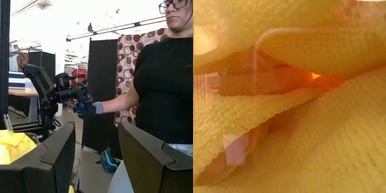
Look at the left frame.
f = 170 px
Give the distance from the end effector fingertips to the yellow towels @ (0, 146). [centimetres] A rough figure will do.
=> 35 cm
